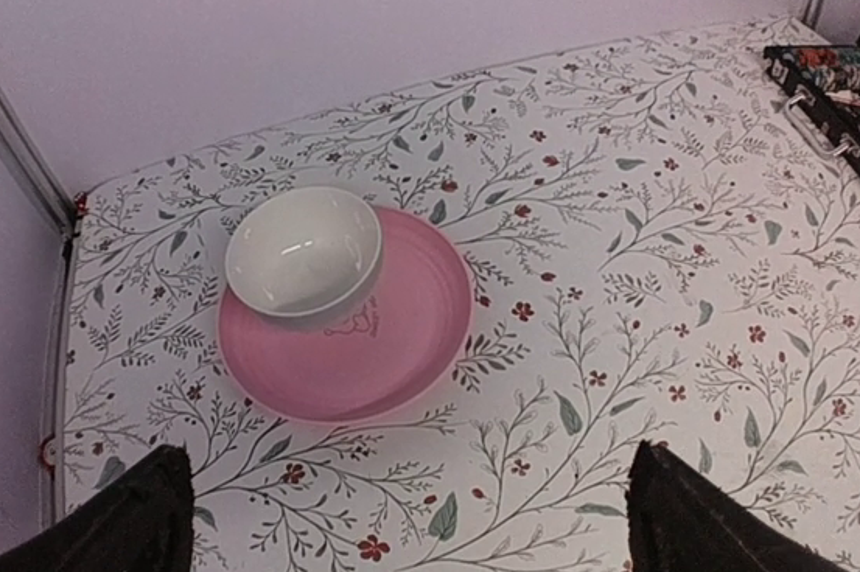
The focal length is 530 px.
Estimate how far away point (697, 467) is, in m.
0.298
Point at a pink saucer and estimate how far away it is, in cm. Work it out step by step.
Location: (356, 369)
Edges: (241, 387), (464, 266)
Span in the image = √((464 − 241)² + (387 − 266)²) = 254 px
Real span ≈ 19.0 cm
Depth = focal length × real span ÷ span in the image = 530 × 19.0 ÷ 254 = 39.6 cm
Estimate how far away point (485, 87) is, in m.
0.602
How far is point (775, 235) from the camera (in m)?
0.418
